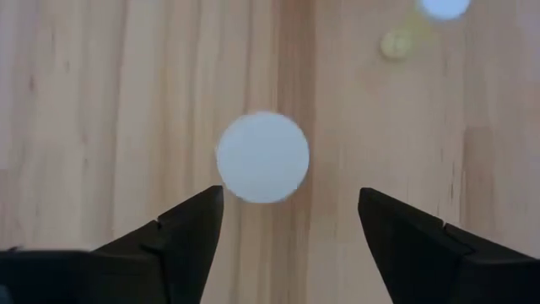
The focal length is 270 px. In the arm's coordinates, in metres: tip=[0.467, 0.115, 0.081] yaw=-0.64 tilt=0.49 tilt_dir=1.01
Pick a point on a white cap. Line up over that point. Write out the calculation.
White cap: at (263, 149)
Where the gripper would land: (292, 198)
Offset right in the picture ~ -0.015 m
Offset up in the picture ~ 0.024 m
Picture right, in the arm's axes = (cos(yaw), sin(yaw)) = (cos(-0.64), sin(-0.64)) = (0.802, -0.597)
Picture up, in the arm's axes = (-sin(yaw), cos(yaw)) = (0.597, 0.802)
Move = offset right * picture right + offset up * picture up = -0.015 * (0.802, -0.597) + 0.024 * (0.597, 0.802) = (0.002, 0.028) m
Goal = tip + move = (0.467, 0.115) + (0.002, 0.028) = (0.469, 0.143) m
Length of the move = sqrt(0.002**2 + 0.028**2) = 0.028 m
Lined up before moving (within 0.02 m)? 0.028 >= 0.02, so no
